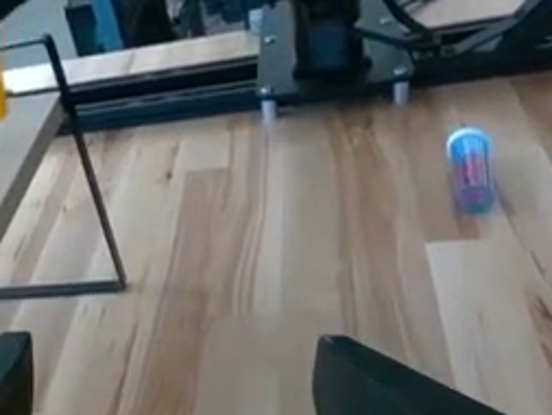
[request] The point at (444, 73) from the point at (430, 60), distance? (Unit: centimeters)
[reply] 1.6cm.
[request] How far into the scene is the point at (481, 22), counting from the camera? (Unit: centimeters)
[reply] 67.6cm.
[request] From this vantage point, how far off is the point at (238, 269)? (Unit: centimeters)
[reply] 47.1cm.
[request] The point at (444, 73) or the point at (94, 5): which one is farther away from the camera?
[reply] The point at (94, 5).
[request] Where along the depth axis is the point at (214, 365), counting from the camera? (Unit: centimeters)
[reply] 40.3cm.
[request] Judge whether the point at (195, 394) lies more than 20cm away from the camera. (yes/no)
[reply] Yes.
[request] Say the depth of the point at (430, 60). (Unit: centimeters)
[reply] 62.1cm.
